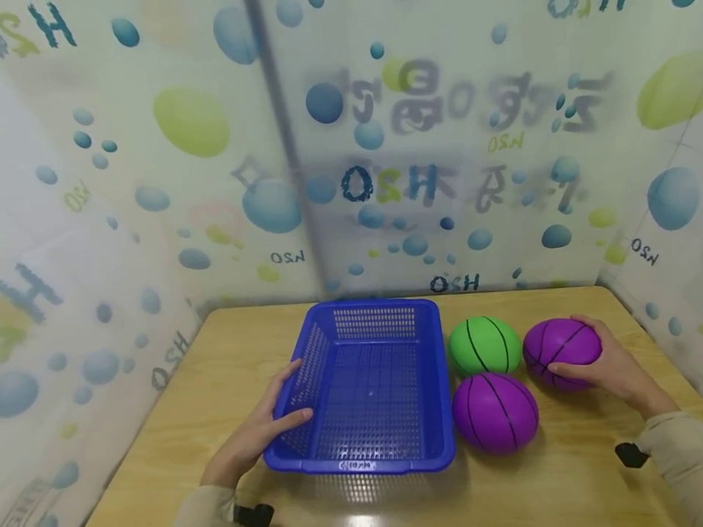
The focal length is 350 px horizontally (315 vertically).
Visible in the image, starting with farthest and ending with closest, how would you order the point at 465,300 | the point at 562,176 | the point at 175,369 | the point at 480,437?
the point at 465,300 > the point at 175,369 > the point at 562,176 > the point at 480,437

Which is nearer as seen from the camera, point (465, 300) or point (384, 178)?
point (384, 178)

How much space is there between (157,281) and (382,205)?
1.627 feet

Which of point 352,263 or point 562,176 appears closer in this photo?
point 562,176

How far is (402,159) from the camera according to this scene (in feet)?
2.221

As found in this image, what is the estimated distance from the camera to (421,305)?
0.697 metres

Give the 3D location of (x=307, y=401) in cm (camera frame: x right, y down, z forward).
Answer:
(-7.4, 26.3, 60.7)

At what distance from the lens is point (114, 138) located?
2.214 feet

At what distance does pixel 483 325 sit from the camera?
58.9 centimetres

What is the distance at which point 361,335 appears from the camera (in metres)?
0.748

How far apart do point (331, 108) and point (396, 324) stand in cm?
47.3

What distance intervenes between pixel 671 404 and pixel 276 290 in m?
0.778

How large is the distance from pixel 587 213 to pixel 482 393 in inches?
19.85

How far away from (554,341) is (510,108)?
1.530 ft

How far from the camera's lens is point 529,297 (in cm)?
80.4

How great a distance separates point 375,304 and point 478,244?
0.286 meters

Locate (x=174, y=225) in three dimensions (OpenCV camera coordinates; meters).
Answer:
(-0.376, -0.091, 0.794)

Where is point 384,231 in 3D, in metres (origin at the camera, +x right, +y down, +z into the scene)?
(0.075, -0.081, 0.786)

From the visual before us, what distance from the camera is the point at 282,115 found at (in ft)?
2.032

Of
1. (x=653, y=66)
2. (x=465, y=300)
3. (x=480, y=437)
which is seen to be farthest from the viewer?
(x=465, y=300)

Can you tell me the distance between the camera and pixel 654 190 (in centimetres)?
61.2

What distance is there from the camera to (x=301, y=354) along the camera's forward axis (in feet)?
2.120

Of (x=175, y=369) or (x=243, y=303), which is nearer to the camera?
(x=175, y=369)
